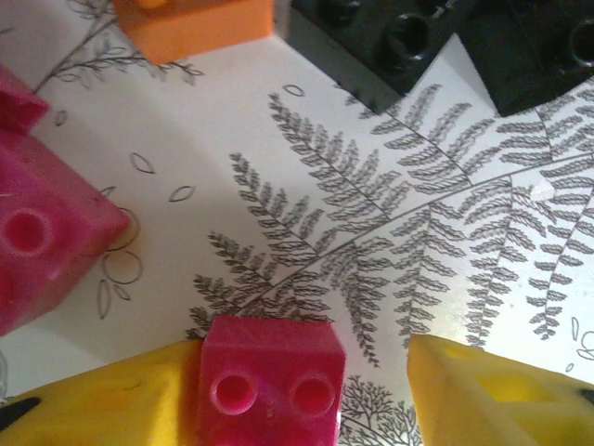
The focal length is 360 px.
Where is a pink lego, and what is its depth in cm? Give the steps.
Location: (271, 372)
Endpoints: (201, 380), (341, 387)
Span in pixels = √((341 - 201)² + (387 - 380)²) = 140 px
Actual span ≈ 3.0 cm
Distance from the camera = focal length · actual span / span in pixels = 360 · 3.0 / 140 = 7.7 cm
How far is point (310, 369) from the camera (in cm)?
7.7
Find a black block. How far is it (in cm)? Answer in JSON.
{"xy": [529, 46], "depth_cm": 7.9}
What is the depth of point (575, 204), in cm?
10.2
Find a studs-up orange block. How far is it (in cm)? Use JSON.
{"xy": [170, 30], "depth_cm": 7.4}
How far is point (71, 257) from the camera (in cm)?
7.3
